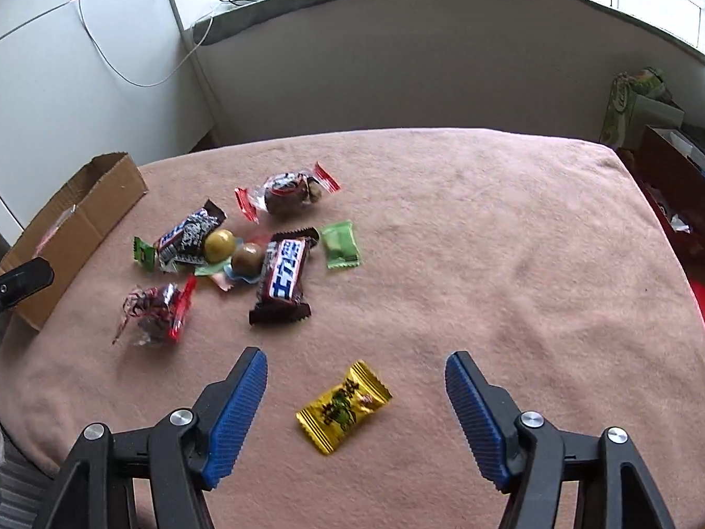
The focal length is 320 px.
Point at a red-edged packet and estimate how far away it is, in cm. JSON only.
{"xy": [283, 192], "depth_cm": 25.4}
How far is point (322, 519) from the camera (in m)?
0.123
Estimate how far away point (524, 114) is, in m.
0.653
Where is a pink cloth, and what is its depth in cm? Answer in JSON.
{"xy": [523, 251], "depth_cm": 20.8}
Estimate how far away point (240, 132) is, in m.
0.831
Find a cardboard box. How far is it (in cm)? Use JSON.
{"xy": [104, 190], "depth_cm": 29.6}
